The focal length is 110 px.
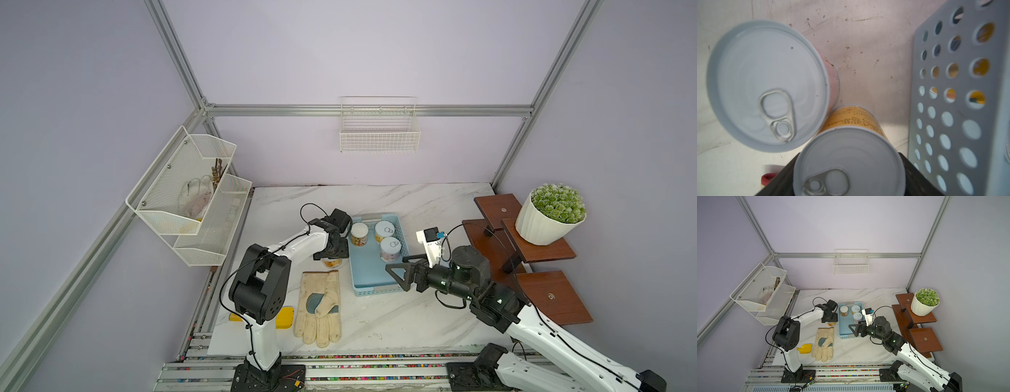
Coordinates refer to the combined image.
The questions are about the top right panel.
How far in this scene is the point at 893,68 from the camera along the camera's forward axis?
0.400 ft

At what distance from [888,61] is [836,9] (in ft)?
0.246

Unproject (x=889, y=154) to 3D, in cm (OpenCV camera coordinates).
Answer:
(2.5, 3.5, 7.2)

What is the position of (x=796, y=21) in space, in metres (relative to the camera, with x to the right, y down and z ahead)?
(-0.058, -0.075, 0.118)

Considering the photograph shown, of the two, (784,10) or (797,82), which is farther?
(784,10)

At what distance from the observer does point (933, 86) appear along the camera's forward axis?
3.35 inches

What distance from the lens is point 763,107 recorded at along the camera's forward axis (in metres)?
0.070

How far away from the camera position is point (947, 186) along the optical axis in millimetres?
71

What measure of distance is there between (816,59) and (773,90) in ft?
0.107

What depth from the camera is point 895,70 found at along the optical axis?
122 millimetres

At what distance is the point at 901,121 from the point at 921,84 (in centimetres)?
4.6

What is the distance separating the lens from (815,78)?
0.066 m

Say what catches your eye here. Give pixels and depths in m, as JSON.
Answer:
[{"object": "yellow worktop tin", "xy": [849, 161], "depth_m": 0.074}, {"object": "pink worktop tin", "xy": [768, 84], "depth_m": 0.067}]

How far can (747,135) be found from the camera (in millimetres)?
73

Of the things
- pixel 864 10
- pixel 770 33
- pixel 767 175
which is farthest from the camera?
pixel 767 175

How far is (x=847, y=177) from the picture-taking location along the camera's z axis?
76mm

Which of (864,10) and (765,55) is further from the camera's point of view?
(864,10)

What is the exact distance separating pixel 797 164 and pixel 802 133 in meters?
0.019
